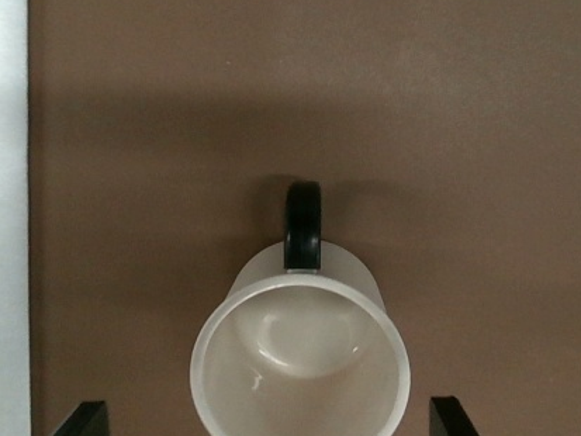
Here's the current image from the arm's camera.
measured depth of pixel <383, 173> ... 301 mm
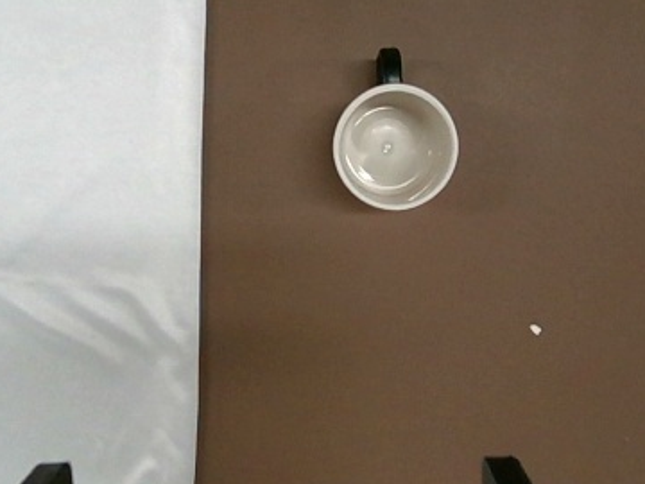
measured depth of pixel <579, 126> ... 597 mm
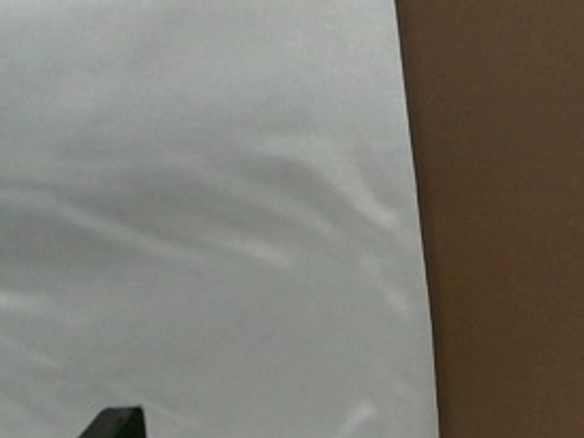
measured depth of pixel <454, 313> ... 480 mm
